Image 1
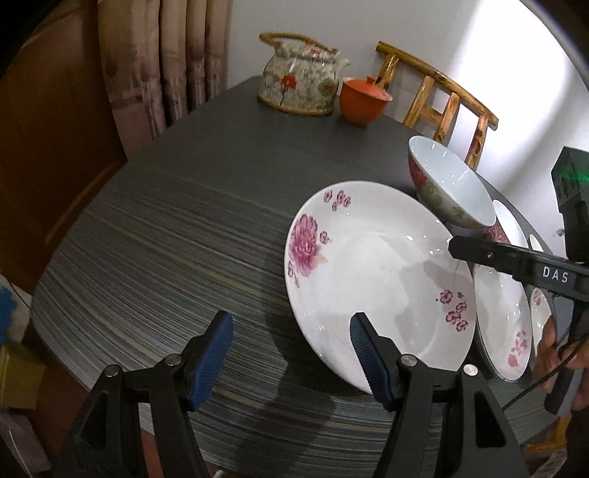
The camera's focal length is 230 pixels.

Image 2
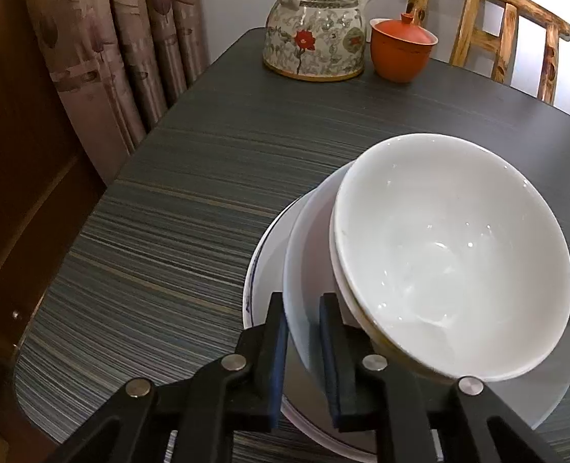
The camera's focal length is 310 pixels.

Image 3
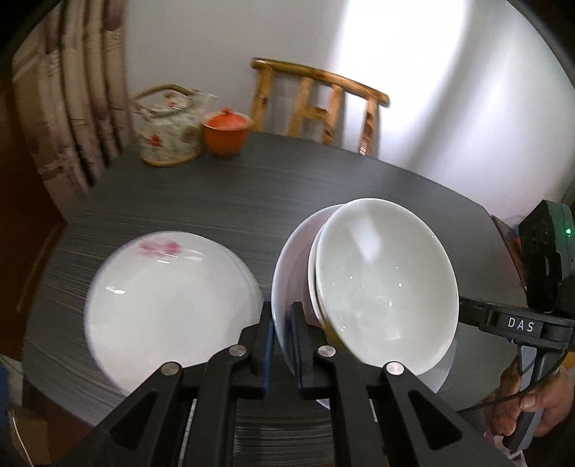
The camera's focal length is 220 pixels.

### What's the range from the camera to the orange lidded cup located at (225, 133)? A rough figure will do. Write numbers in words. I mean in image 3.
Thirty-three centimetres

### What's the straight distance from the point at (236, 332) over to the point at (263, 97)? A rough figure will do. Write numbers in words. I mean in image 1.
Thirty-five centimetres

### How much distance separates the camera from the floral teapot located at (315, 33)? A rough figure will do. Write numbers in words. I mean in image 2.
Twenty-nine centimetres

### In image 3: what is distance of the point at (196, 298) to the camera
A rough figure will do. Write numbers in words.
Twenty-one centimetres

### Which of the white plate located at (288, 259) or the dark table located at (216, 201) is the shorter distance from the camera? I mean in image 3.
The white plate

